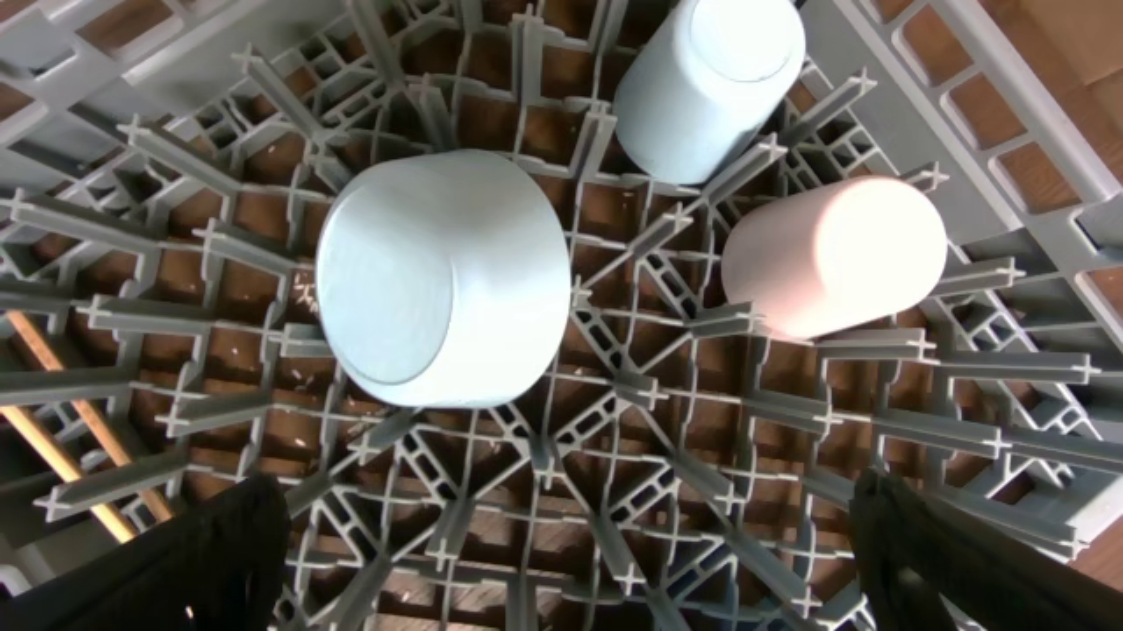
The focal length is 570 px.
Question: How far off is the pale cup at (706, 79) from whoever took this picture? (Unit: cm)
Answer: 24.0

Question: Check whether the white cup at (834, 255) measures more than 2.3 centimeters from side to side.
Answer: Yes.

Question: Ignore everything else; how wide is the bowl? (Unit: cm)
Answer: 11.0

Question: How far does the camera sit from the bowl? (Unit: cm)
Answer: 20.6

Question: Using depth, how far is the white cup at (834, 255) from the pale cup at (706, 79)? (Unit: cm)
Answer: 9.0

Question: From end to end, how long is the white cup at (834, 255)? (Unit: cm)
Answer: 10.4

